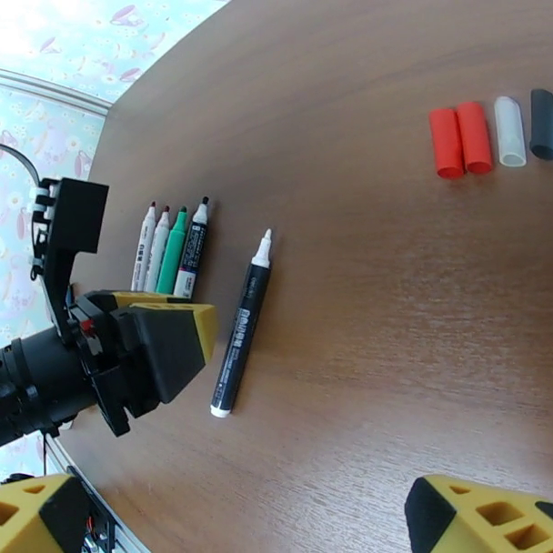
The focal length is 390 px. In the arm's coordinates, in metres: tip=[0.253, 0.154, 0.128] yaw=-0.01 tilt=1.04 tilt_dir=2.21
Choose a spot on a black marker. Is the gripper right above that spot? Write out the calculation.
Black marker: at (259, 271)
Where the gripper would land: (428, 445)
Error right in the picture ≈ -0.107 m
Error up in the picture ≈ 0.117 m
Picture right, in the arm's axes = (cos(yaw), sin(yaw)) = (cos(-0.01), sin(-0.01)) = (1.000, -0.010)
Picture up, in the arm's axes = (-sin(yaw), cos(yaw)) = (0.010, 1.000)
Move = error right * picture right + error up * picture up = -0.107 * (1.000, -0.010) + 0.117 * (0.010, 1.000) = (-0.106, 0.118) m
Target = tip + move = (0.253, 0.154) + (-0.106, 0.118) = (0.147, 0.272) m
Length of the move = sqrt((-0.106)^2 + 0.118^2) = 0.159 m
Lined up (within 0.02 m)? 0.159 >= 0.02, so no
